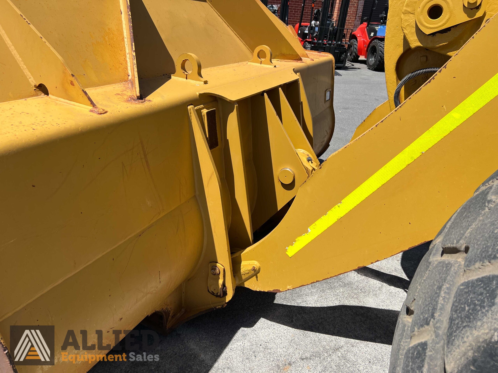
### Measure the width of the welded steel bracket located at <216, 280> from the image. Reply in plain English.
About 0.08 meters across.

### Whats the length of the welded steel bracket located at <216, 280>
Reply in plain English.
close to 0.17 meters

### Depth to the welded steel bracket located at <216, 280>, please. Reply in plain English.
It's about 2.12 meters away.

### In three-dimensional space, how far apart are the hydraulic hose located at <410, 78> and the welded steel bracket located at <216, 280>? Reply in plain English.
Looks like 1.31 meters.

